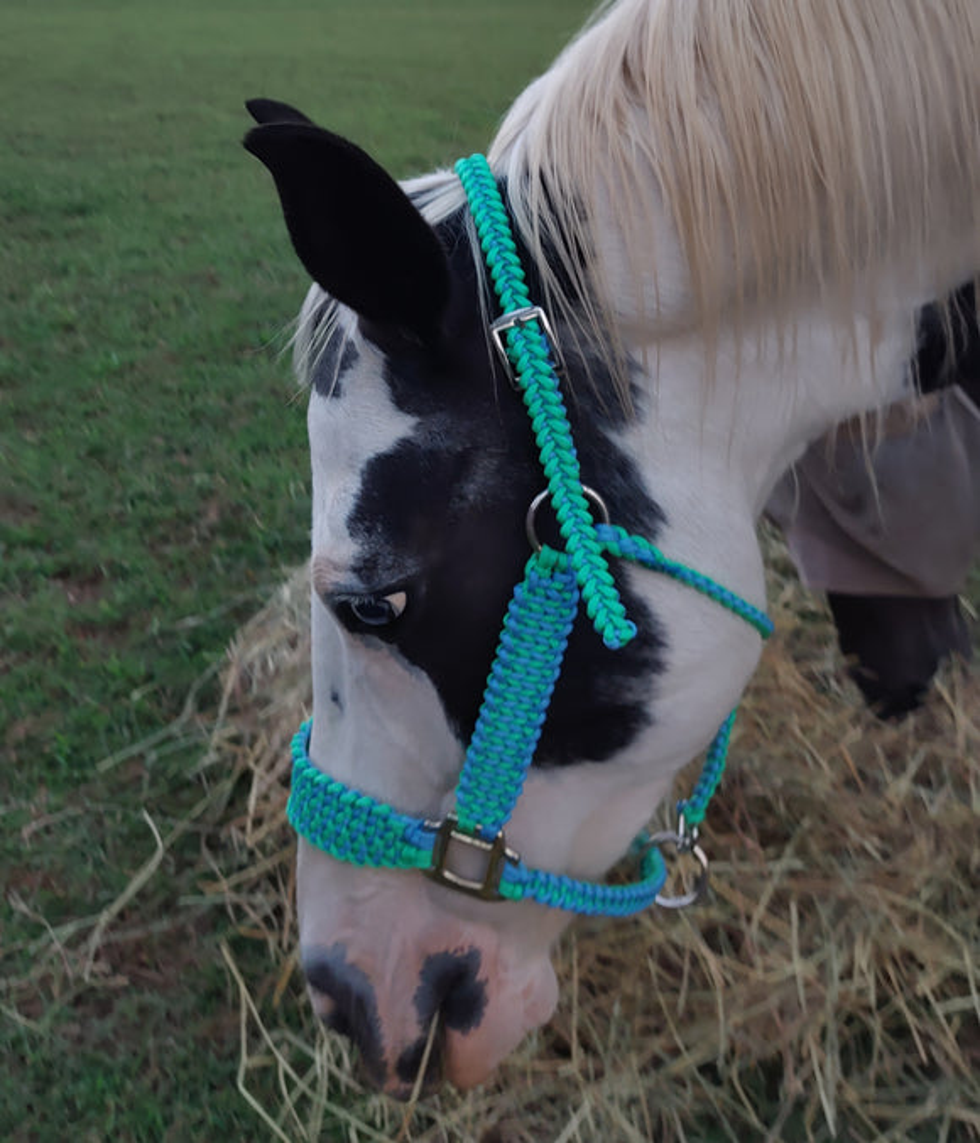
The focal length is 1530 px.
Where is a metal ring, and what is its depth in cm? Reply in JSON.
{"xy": [544, 497], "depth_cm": 92.2}
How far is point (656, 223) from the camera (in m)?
0.928
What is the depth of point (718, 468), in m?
0.979
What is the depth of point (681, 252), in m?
0.932
